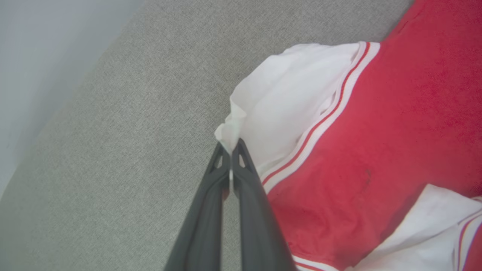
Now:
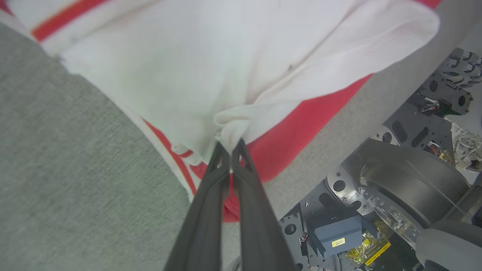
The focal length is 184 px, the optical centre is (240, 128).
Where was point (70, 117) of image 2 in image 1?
out of view
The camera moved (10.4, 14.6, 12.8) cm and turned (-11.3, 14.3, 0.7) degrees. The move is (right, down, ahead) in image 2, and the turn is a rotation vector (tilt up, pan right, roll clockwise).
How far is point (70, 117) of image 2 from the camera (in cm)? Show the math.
Match in image 1: out of view, so can't triangulate
Depth by eye ≈ 8.7 cm
